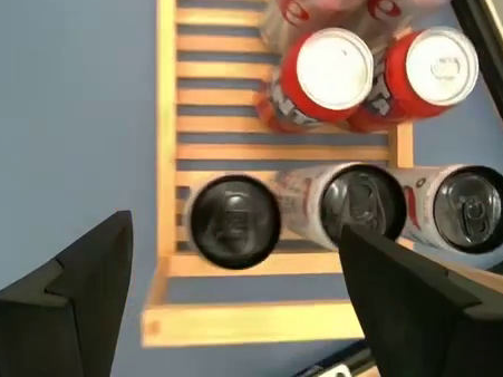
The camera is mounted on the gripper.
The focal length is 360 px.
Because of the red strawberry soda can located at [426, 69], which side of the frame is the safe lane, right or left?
left
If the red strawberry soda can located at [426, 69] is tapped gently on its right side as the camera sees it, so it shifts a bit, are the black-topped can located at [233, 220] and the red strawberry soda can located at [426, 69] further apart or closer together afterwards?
closer together
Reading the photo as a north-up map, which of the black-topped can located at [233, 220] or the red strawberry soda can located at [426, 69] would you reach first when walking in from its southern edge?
the black-topped can
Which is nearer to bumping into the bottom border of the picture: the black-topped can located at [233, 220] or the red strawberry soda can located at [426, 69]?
the black-topped can
